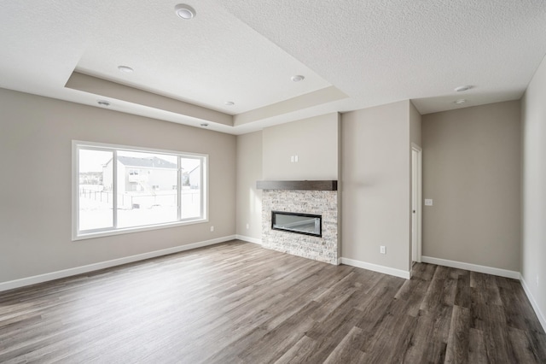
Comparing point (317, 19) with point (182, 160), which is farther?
point (182, 160)

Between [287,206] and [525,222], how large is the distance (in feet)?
11.9

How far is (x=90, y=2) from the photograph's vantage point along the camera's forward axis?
6.11 feet

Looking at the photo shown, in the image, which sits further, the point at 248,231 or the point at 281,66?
the point at 248,231

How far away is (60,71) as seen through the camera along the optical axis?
2.91 m

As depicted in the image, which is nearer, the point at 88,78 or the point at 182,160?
the point at 88,78

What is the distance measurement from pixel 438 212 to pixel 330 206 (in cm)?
194

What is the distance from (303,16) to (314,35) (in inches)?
10.9

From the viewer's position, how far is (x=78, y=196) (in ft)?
13.3

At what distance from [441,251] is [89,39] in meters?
5.90

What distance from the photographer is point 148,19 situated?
2279mm

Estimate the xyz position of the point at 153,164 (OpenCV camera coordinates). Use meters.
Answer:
(-2.46, -0.36, 5.10)

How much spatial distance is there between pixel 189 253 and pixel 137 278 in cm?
139

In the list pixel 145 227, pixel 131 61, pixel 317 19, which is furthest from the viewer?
pixel 145 227

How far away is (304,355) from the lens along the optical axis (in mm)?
2109

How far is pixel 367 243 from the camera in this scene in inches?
167

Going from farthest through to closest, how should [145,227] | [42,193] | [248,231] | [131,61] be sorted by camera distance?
[248,231] → [145,227] → [42,193] → [131,61]

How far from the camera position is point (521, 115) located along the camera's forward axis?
3.68 m

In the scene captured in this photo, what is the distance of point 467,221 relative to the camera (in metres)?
4.19

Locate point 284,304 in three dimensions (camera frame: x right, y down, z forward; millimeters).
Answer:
(140, 1485, 2990)

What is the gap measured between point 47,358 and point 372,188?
439 centimetres

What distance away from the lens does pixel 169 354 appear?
83.0 inches

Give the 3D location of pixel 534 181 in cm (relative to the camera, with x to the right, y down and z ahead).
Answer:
(310, -1, 293)
